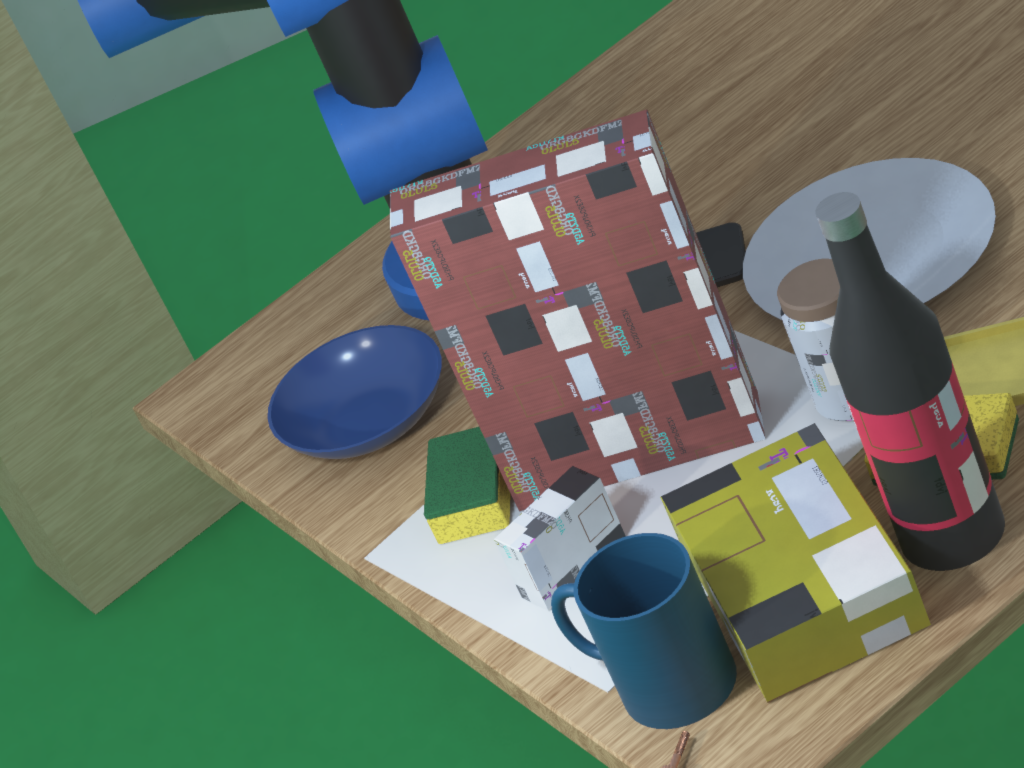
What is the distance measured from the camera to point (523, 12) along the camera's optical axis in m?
4.672

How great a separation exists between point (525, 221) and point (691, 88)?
0.568 meters

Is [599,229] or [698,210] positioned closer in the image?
[599,229]

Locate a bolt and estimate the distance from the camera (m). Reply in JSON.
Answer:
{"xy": [678, 750], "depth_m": 2.084}

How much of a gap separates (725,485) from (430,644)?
4.902 feet

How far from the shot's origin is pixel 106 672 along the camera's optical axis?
382.4 cm

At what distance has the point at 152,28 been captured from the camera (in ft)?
8.532

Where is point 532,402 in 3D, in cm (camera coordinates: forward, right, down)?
(227.9, 1.5, 1.4)

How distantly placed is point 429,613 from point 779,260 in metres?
0.420

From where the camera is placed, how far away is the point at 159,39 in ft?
15.775

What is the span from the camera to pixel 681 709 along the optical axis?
6.901 feet

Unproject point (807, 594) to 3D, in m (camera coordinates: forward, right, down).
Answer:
(2.088, 0.202, 0.144)

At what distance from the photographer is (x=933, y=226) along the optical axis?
243.1 centimetres

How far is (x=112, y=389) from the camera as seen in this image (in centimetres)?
380.7

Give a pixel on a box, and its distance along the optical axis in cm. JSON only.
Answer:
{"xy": [795, 562], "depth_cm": 211.6}

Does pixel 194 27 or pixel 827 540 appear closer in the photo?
pixel 827 540

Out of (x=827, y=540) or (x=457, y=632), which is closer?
(x=827, y=540)

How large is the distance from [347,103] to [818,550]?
23.62 inches

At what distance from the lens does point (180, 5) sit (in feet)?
8.347
